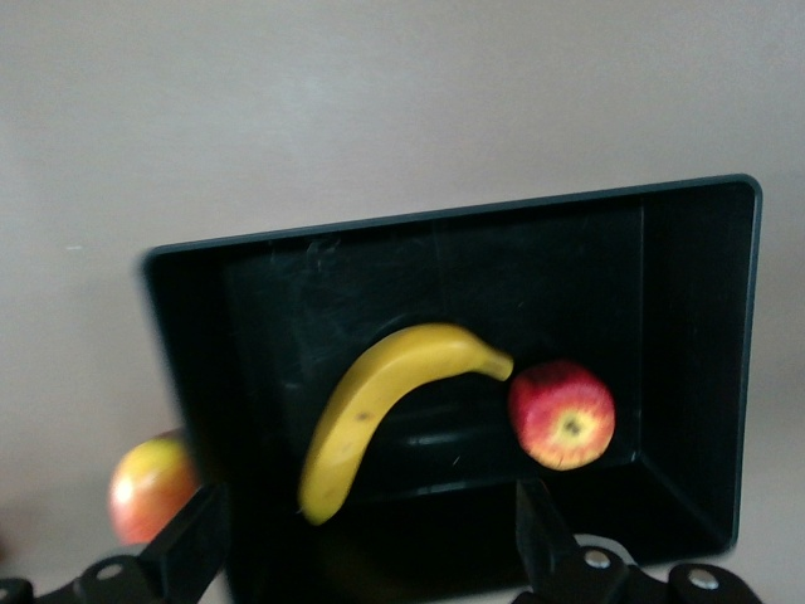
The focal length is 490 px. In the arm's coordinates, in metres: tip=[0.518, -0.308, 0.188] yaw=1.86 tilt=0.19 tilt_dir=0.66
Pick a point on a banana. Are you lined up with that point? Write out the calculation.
Banana: at (423, 352)
Going straight down, the gripper lands at: (372, 321)
Offset right in the image ≈ 0.033 m
Offset up in the image ≈ -0.012 m
Image right, in the arm's axes = (cos(yaw), sin(yaw)) = (cos(1.86), sin(1.86)) = (-0.285, 0.958)
Image up, in the arm's axes = (-sin(yaw), cos(yaw)) = (-0.958, -0.285)
Move = offset right × image right + offset up × image up = 0.033 × (-0.285, 0.958) + (-0.012) × (-0.958, -0.285) = (0.002, 0.035) m
Target = tip + move = (0.518, -0.308) + (0.002, 0.035) = (0.520, -0.273) m
Distance to move = √(0.002² + 0.035²) = 0.035 m
Lined up (within 0.02 m)? 0.035 ≥ 0.02, so no
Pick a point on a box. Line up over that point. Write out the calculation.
Box: at (627, 282)
Going straight down, the gripper lands at: (372, 321)
Offset right in the image ≈ 0.190 m
Offset up in the image ≈ 0.023 m
Image right, in the arm's axes = (cos(yaw), sin(yaw)) = (cos(1.86), sin(1.86)) = (-0.285, 0.958)
Image up, in the arm's axes = (-sin(yaw), cos(yaw)) = (-0.958, -0.285)
Move = offset right × image right + offset up × image up = 0.190 × (-0.285, 0.958) + 0.023 × (-0.958, -0.285) = (-0.076, 0.175) m
Target = tip + move = (0.518, -0.308) + (-0.076, 0.175) = (0.442, -0.133) m
Distance to move = √((-0.076)² + 0.175²) = 0.191 m
Lined up to begin with (within 0.02 m)? 0.191 ≥ 0.02, so no
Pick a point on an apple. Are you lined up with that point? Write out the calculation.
Apple: at (560, 405)
Going straight down, the gripper lands at: (372, 321)
Offset right in the image ≈ 0.120 m
Offset up in the image ≈ -0.044 m
Image right, in the arm's axes = (cos(yaw), sin(yaw)) = (cos(1.86), sin(1.86)) = (-0.285, 0.958)
Image up, in the arm's axes = (-sin(yaw), cos(yaw)) = (-0.958, -0.285)
Move = offset right × image right + offset up × image up = 0.120 × (-0.285, 0.958) + (-0.044) × (-0.958, -0.285) = (0.008, 0.128) m
Target = tip + move = (0.518, -0.308) + (0.008, 0.128) = (0.526, -0.180) m
Distance to move = √(0.008² + 0.128²) = 0.128 m
Lined up (within 0.02 m)? 0.128 ≥ 0.02, so no
